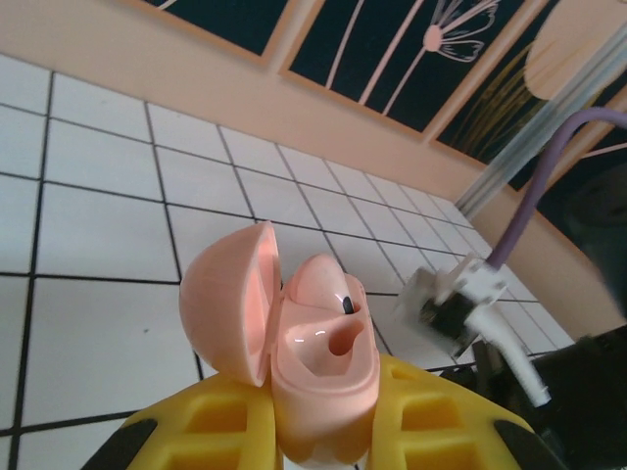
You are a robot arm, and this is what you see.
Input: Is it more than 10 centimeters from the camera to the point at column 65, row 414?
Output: Yes
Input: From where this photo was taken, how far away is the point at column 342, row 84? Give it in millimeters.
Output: 587 millimeters
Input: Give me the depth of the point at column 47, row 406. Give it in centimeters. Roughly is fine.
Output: 20 centimeters
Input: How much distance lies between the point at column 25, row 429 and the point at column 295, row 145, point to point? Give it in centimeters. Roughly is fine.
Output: 52 centimeters
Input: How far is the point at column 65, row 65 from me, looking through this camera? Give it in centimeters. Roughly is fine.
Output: 43 centimeters
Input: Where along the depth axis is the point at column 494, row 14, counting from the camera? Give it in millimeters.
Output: 597 millimeters
